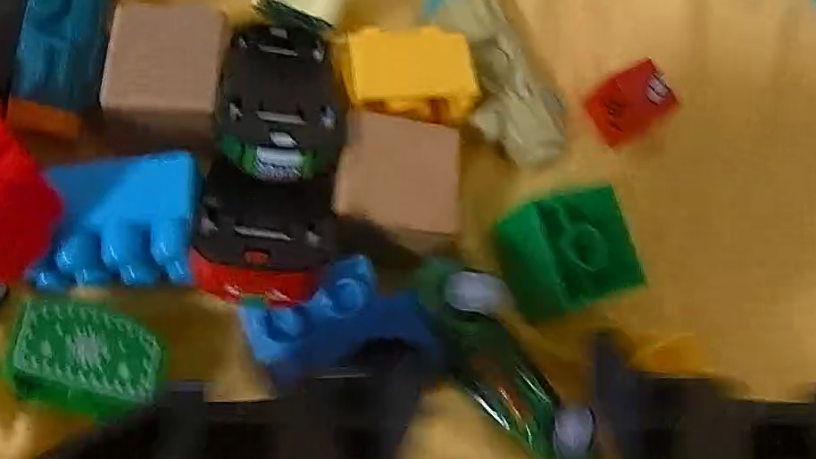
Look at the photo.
Does nudging the yellow brick at pixel (411, 69) on its right side, as the camera sees it, move it farther or closer, relative to the green brick at pixel (571, 252)?
[A] closer
[B] farther
-> [B]
To make the light blue brick at pixel (125, 216)'s bounding box enclose the green toy car as well, do you extend it on the right or left side?
[A] left
[B] right
-> [B]
Which side of the green toy car, left or right, should a spoon go if it must sit between the green toy car and the small red cube at pixel (631, 102) in the picture?
[A] right
[B] left
-> [A]
